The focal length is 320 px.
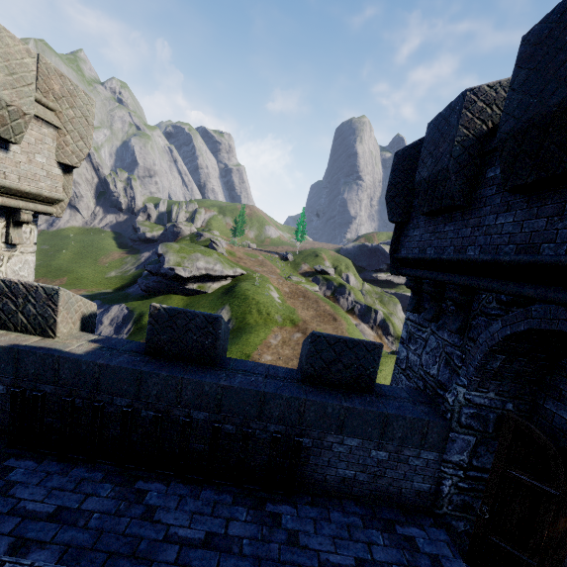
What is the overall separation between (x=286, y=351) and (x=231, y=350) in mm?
5840

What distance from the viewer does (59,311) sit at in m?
5.80

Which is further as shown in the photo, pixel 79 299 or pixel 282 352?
pixel 282 352

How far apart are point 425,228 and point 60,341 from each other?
7.62m

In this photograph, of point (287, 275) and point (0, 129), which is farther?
point (287, 275)

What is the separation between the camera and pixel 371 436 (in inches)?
208

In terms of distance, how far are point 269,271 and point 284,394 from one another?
174 ft

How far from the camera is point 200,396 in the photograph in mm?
5238

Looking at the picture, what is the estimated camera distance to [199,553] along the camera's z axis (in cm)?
396

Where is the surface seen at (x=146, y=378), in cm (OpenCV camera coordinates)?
(-229, 161, 522)

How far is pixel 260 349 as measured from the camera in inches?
1299

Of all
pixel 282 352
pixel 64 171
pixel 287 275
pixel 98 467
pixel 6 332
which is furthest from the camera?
pixel 287 275

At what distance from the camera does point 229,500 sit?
4.90 m

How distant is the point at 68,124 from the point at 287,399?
8.50m

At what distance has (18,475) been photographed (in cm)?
466

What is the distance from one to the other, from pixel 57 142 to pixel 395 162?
27.9ft

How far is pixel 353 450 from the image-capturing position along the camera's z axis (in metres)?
5.31

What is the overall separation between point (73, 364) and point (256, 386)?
3.09 meters

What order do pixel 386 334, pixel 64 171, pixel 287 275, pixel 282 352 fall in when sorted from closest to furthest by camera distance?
pixel 64 171
pixel 282 352
pixel 386 334
pixel 287 275

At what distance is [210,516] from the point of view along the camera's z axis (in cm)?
456

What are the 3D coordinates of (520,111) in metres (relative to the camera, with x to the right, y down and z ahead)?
(2.69, -1.94, 3.70)

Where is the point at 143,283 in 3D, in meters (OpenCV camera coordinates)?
(-22.03, 0.13, 49.65)

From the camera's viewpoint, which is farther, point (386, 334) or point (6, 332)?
point (386, 334)
